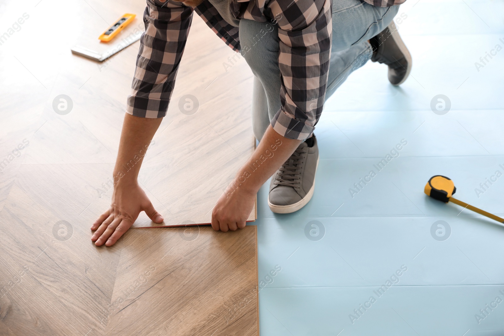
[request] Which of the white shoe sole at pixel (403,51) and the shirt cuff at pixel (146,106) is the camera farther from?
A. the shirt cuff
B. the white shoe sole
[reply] B
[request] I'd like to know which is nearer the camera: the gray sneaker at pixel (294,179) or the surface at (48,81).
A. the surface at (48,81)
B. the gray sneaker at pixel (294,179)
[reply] B
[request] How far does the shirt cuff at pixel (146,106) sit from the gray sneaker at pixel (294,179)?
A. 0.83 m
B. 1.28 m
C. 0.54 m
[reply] C
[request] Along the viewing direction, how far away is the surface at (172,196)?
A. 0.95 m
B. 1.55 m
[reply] B
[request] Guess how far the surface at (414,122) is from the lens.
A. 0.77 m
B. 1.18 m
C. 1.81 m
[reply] C
